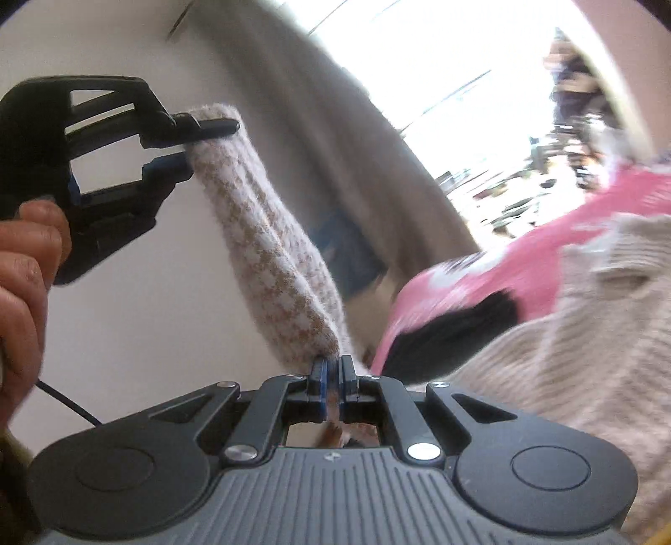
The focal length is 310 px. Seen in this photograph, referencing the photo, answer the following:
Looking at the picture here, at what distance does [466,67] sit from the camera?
209.8 cm

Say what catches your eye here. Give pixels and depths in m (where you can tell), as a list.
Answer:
- white wall (139,302): 0.860 m
- houndstooth knit (269,252)
- grey curtain (336,138): 1.370 m
- pink patterned bedspread (524,260): 0.450 m

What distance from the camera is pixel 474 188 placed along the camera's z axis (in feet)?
7.969

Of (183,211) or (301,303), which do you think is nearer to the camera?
(301,303)

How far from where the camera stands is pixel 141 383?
76.3 cm

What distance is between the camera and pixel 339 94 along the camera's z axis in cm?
127.8

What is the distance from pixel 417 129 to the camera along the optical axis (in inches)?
102.12

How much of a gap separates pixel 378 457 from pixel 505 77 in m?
3.069

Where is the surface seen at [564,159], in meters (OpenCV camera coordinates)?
(1.482, -0.846, 1.497)

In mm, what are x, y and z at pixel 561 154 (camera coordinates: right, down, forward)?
(1453, -872, 1492)

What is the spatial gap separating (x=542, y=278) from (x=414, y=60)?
2.841 metres

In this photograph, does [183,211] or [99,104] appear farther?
[183,211]

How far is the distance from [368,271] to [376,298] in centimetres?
13.3

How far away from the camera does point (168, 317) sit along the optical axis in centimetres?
92.1

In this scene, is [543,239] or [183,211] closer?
[543,239]

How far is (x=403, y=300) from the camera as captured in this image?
25.67 inches

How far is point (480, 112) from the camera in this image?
224.9 cm

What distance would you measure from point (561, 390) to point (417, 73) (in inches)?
118.03
